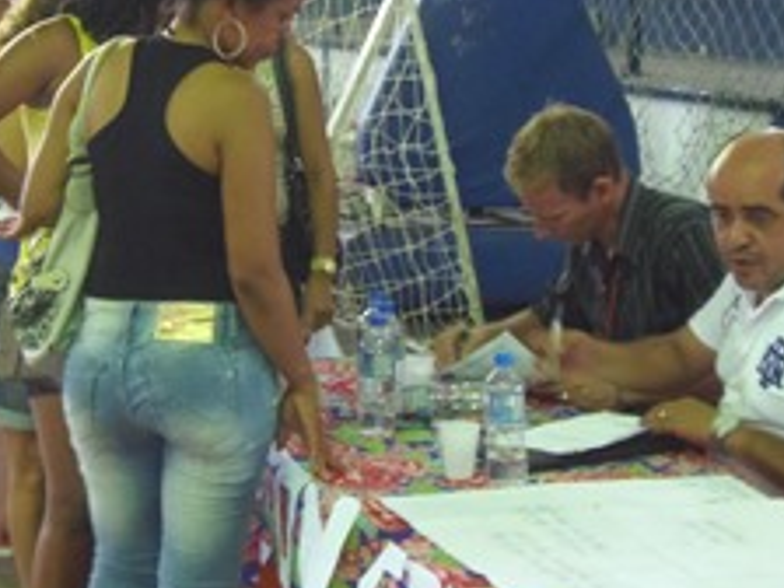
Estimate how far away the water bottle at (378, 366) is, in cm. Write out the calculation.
Edge pixels: (382, 294), (374, 433)
Actual size ≈ 23.2 cm
Size in the image = sqrt((382 - 374)^2 + (433 - 294)^2) = 139 px
Focal length ≈ 2220 px
Distance = focal length * actual size / size in the image = 2220 * 23.2 / 139 = 370.5 cm
